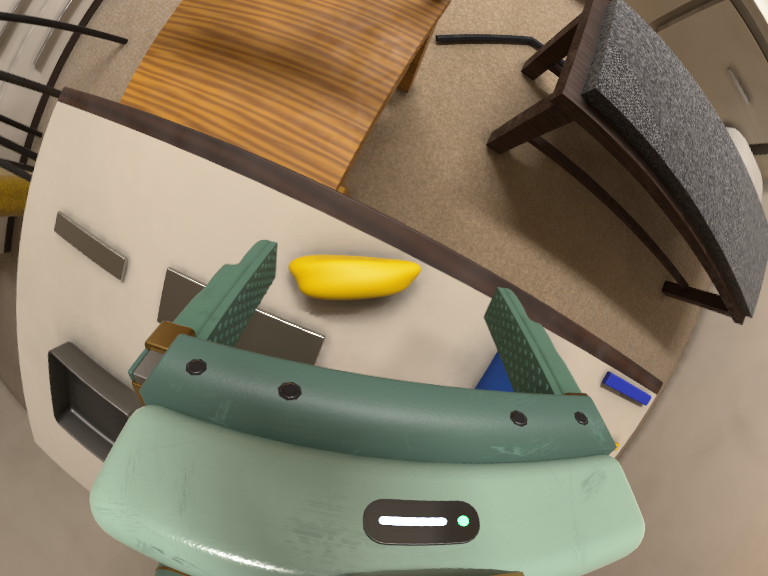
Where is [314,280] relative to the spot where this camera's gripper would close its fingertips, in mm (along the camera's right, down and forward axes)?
(-44, -1, 35)

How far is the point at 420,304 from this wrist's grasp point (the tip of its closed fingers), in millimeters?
81

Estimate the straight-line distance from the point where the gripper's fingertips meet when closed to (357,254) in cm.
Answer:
7.1

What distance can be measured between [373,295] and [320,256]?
43mm

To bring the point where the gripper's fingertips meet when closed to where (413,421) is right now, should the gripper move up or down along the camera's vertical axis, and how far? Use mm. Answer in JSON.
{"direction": "down", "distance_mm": 29}

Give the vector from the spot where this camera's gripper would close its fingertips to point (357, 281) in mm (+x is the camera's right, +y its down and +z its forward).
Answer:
(-18, -1, 33)

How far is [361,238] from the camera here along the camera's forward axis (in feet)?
0.706

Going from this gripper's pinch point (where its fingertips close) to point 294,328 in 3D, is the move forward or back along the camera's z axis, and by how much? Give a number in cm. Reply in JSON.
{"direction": "forward", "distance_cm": 6.7}

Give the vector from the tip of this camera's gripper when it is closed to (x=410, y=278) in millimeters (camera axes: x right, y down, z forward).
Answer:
(15, -3, 46)

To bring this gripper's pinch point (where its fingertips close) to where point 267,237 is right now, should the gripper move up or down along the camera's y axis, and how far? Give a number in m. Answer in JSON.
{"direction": "up", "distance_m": 0.033}

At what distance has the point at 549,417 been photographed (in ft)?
0.209

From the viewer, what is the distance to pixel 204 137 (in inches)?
7.50

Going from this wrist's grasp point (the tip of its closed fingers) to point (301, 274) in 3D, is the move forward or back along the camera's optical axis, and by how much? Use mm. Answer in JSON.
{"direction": "forward", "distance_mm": 39}

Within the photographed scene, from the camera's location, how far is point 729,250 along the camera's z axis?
0.508 meters

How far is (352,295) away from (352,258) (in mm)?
25

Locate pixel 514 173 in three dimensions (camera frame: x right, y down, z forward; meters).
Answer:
(0.446, -0.391, 0.952)

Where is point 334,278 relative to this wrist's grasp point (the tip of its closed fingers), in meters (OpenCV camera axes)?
(-0.031, -0.003, 0.033)

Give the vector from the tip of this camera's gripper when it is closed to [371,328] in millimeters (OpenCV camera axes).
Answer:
(-11, 33, 76)

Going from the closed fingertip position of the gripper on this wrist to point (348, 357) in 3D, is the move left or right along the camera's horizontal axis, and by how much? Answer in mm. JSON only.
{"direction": "left", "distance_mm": 29}

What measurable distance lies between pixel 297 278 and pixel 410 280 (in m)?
0.073
